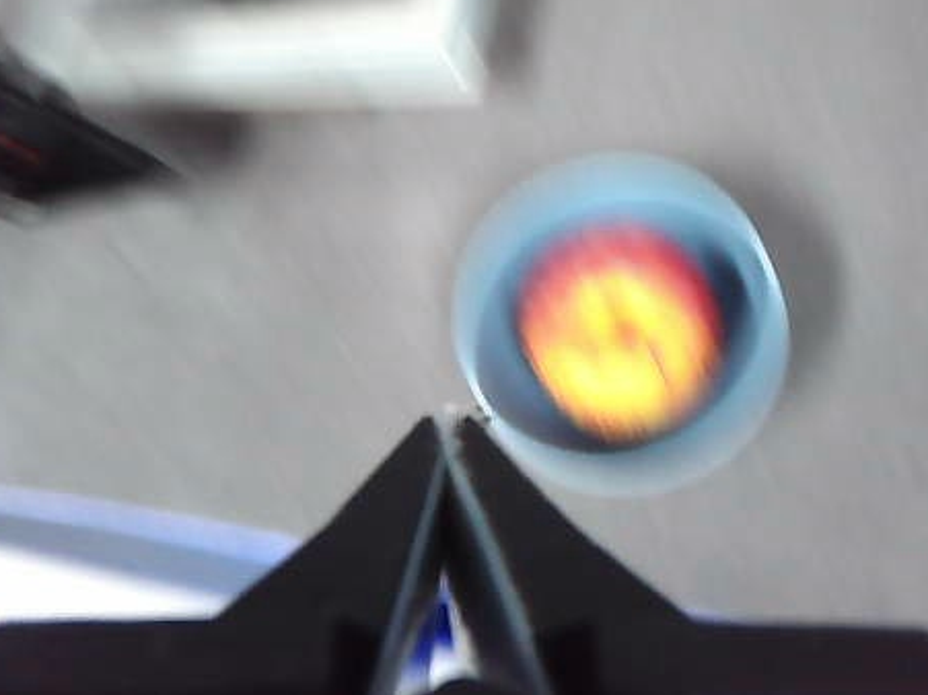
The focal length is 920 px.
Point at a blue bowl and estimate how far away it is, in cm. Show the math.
Pixel: (665, 196)
Edges: (476, 394), (765, 255)
Apparent size = √((765 − 476)² + (394 − 255)²) = 321 px
True size ≈ 11.9 cm
Depth = focal length × true size / apparent size = 920 × 11.9 / 321 = 34.1 cm
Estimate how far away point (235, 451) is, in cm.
45.4
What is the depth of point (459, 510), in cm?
10.6
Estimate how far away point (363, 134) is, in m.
0.49
